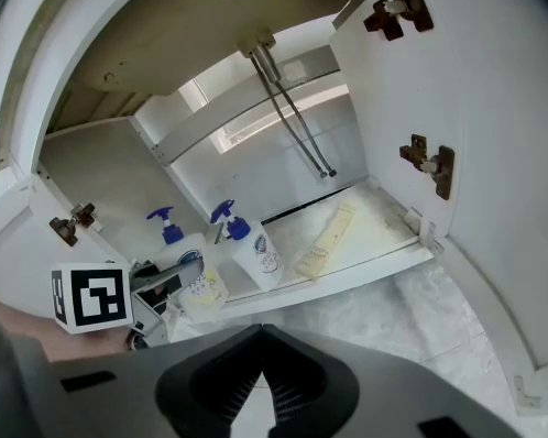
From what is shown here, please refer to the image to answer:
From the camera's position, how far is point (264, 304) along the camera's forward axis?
0.30 meters

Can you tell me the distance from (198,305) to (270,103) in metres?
0.56

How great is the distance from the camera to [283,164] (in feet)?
1.99

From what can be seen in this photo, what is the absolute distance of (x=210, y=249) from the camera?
19.41 inches

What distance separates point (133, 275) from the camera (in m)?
0.19

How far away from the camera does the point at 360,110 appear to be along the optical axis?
30.6cm

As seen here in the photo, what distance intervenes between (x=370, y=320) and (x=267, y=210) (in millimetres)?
535

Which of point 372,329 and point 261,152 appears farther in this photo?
point 261,152

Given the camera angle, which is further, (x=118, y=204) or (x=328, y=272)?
(x=118, y=204)

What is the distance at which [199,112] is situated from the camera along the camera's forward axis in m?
0.46

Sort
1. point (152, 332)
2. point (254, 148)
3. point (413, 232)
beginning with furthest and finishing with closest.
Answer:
point (254, 148), point (413, 232), point (152, 332)

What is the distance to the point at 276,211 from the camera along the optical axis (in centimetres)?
70.9

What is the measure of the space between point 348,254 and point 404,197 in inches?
6.20

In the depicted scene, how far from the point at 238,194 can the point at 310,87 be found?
1.518ft

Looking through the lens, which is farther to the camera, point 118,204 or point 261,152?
point 261,152

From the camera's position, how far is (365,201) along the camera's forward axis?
1.145ft

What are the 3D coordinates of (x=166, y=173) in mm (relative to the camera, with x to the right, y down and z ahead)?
(-370, -168, 518)

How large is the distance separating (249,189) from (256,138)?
7.71 inches

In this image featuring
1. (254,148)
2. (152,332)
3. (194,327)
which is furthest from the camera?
(254,148)

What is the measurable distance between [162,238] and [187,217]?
0.497 ft

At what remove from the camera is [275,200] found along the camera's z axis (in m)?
0.68

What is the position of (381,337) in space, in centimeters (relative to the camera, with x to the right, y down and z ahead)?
(25.7, 26.7, 29.5)

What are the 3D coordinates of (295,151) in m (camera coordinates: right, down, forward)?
(0.077, -0.241, 0.581)
